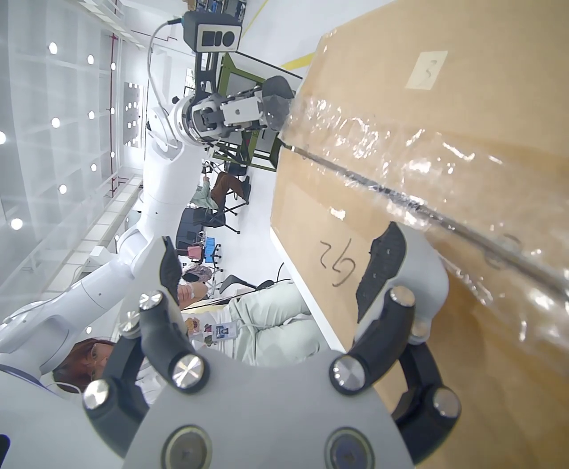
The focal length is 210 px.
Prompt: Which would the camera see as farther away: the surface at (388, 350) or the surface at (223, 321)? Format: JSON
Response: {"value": "surface at (223, 321)"}

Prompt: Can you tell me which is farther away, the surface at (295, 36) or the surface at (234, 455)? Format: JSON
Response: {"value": "surface at (295, 36)"}

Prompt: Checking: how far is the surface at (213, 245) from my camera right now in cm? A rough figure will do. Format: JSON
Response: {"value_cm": 398}

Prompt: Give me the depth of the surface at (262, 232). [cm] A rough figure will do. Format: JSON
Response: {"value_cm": 243}

